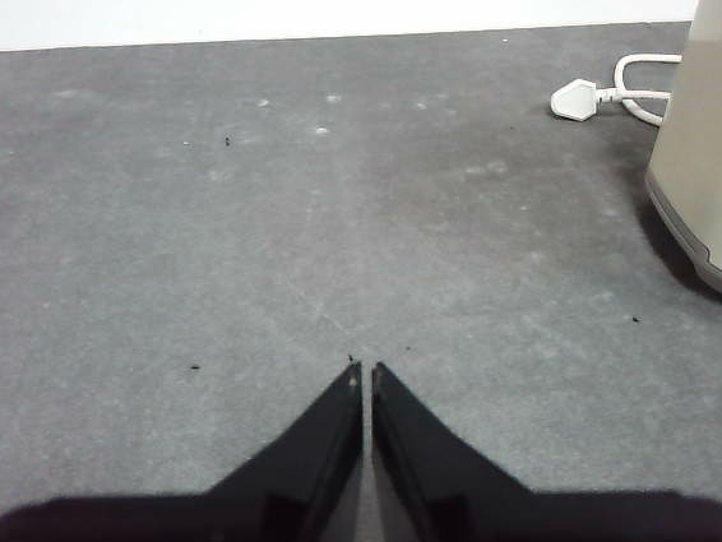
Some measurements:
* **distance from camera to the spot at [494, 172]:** 42.3 centimeters
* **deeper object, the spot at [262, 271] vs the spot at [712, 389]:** The spot at [262, 271]
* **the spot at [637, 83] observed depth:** 56.1 centimeters
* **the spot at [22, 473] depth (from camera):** 23.1 centimeters
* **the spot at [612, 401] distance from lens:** 25.5 centimeters
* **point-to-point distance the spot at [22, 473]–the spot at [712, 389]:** 29.3 centimeters
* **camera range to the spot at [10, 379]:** 27.0 centimeters
